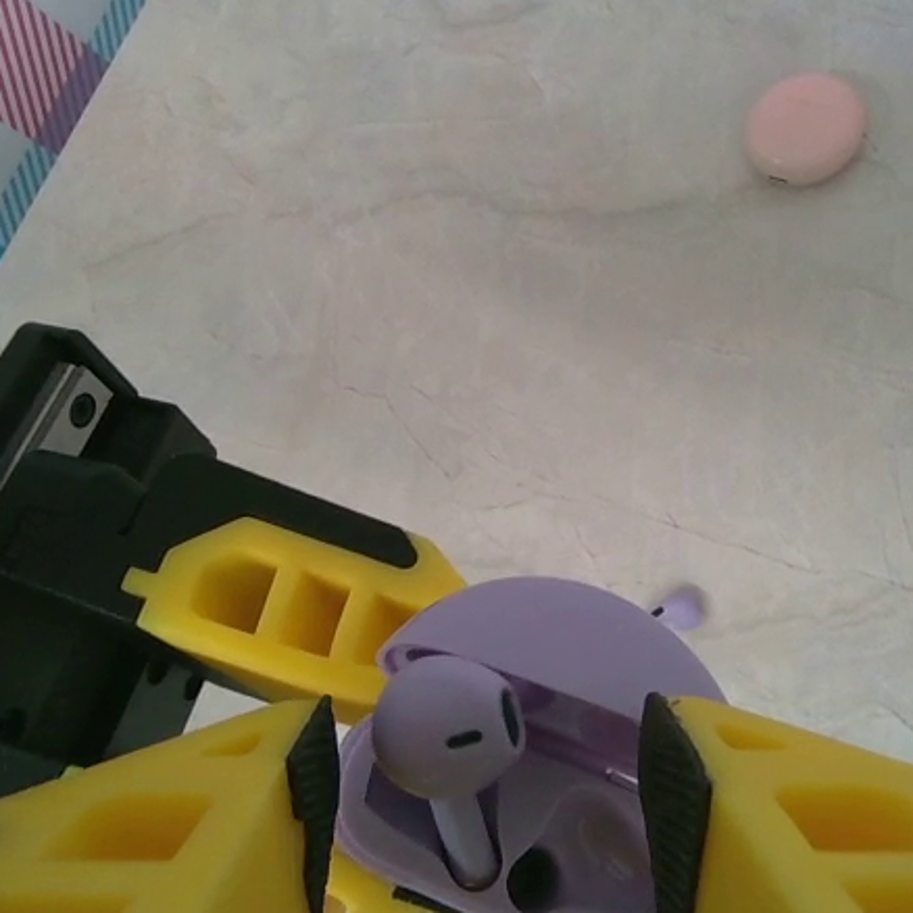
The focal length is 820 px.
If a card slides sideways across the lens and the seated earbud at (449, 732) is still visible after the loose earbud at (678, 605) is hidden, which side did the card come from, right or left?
Right.

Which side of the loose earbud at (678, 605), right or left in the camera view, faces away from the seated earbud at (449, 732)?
Right.

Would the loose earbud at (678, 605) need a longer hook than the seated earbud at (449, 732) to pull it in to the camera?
Yes.

